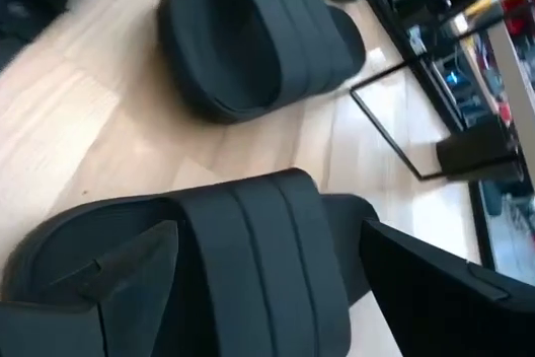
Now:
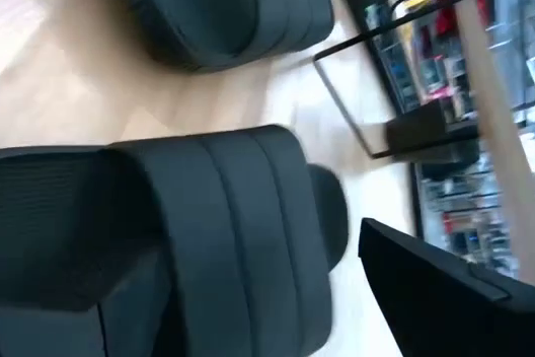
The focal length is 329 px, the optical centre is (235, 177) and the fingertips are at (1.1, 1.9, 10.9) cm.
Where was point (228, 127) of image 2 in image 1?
[259, 169]
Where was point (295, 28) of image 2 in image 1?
[317, 79]
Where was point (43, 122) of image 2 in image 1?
[118, 178]
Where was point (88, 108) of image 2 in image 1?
[149, 163]
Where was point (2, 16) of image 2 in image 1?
[91, 105]
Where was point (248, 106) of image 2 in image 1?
[282, 146]
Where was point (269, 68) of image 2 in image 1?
[302, 107]
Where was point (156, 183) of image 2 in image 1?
[195, 225]
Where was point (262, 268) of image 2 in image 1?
[282, 287]
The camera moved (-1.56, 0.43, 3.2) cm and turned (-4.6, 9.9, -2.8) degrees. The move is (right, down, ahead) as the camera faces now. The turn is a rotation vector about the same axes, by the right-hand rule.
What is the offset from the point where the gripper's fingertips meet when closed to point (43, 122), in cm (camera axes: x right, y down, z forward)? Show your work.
Match in image 1: (118, 178)
Lens distortion: small
With the camera's turn undone = (118, 178) rotated by (4.6, -9.9, 2.8) degrees = (49, 143)
Parallax in y = 143 - 122 = 21 px
Pixels from centre = 143 - 177 = -34 px
Depth = (focal length * move down - pixels from centre * move ahead) / parallax = (329 * 0.43 - (-34) * 3.2) / 21 = (141.47 - (-108.8)) / 21 = 250.27 / 21 = 11.9 cm
Right of the camera = (x - centre x) * depth / focal length = (43 - 235) * 11.9 / 329 = -6.9 cm
Down from the camera = (y - centre y) * depth / focal length = (122 - 177) * 11.9 / 329 = -2.0 cm
Offset = (right, down, depth) - fingertips = (-6.9, -2.0, 11.9) - (1.1, 1.9, 10.9) = (-8.0, -3.9, 1.0) cm
Between the fingers? no
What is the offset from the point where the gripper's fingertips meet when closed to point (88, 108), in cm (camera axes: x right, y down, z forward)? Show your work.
Match in image 1: (149, 163)
Lens distortion: small
With the camera's turn undone = (149, 163) rotated by (4.6, -9.9, 2.8) degrees = (85, 129)
Parallax in y = 129 - 108 = 21 px
Pixels from centre = 129 - 177 = -48 px
Depth = (focal length * move down - pixels from centre * move ahead) / parallax = (329 * 0.43 - (-48) * 3.2) / 21 = (141.47 - (-153.6)) / 21 = 295.07 / 21 = 14.1 cm
Right of the camera = (x - centre x) * depth / focal length = (88 - 235) * 14.1 / 329 = -6.3 cm
Down from the camera = (y - centre y) * depth / focal length = (108 - 177) * 14.1 / 329 = -3.0 cm
Offset = (right, down, depth) - fingertips = (-6.3, -3.0, 14.1) - (1.1, 1.9, 10.9) = (-7.4, -4.9, 3.2) cm
Between the fingers? no
